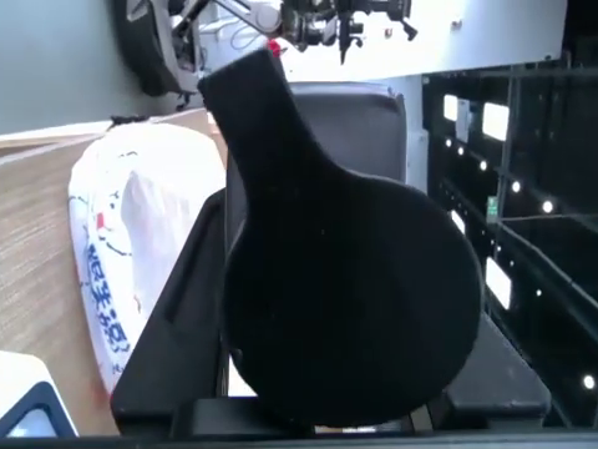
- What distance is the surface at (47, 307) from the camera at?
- 12.0 inches
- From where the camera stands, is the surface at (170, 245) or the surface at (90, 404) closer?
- The surface at (90, 404)
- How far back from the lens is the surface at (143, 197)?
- 17.7 inches
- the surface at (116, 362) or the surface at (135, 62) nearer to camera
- The surface at (116, 362)
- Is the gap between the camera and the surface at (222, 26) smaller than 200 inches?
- Yes
